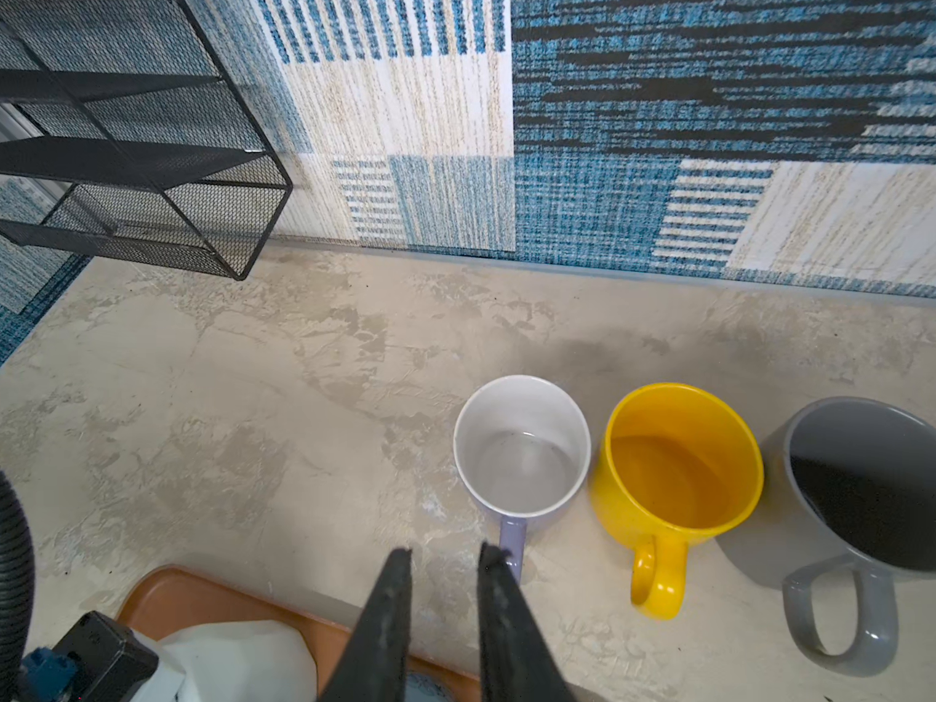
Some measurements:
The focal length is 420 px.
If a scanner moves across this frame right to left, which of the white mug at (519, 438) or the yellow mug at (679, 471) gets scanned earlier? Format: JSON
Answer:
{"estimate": "the yellow mug"}
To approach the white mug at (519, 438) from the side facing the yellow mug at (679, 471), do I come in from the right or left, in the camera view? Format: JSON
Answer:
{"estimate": "right"}
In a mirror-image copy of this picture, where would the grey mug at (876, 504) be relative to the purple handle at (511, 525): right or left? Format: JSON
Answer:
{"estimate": "left"}
